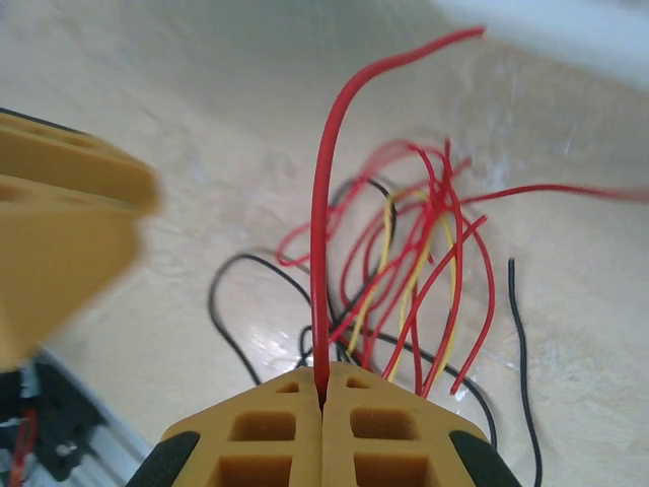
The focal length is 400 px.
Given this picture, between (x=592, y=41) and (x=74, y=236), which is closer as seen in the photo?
(x=74, y=236)

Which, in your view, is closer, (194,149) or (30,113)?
(194,149)

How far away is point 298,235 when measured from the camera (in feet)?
0.948

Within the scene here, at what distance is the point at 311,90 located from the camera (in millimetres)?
293

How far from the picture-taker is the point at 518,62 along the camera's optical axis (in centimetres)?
24.4

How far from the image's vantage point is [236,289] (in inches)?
11.98

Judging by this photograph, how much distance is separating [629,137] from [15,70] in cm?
54.3

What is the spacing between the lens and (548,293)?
231 mm

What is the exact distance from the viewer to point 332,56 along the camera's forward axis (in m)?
0.289

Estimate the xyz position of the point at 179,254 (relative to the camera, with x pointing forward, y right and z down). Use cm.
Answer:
(32.5, -11.6, 1.1)

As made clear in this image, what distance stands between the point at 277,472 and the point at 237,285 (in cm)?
25.0

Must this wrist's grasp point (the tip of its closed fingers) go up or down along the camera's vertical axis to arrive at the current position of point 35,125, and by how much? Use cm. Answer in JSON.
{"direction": "up", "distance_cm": 7.2}

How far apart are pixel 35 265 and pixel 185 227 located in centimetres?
25.2

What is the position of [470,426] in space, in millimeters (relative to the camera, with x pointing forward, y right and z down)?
(66, 25, 31)

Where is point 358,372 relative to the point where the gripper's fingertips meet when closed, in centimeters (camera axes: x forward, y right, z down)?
(-0.8, 0.7, -0.6)

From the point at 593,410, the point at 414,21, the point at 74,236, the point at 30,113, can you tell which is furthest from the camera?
the point at 30,113

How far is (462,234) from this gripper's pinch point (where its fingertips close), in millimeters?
176

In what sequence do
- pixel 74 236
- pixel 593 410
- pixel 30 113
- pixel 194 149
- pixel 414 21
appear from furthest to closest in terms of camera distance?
pixel 30 113
pixel 194 149
pixel 414 21
pixel 593 410
pixel 74 236

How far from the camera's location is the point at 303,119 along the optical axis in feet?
0.963

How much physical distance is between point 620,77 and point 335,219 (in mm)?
186

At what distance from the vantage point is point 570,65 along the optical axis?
0.768 ft

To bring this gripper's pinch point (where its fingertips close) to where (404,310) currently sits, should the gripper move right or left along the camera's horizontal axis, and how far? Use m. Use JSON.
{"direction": "right", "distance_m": 0.052}

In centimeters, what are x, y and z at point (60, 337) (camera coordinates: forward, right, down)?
(36.9, -24.4, 9.0)

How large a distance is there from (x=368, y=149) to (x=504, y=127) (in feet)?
0.283

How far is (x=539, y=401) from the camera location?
229 mm

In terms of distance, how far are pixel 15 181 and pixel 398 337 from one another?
22.1 cm
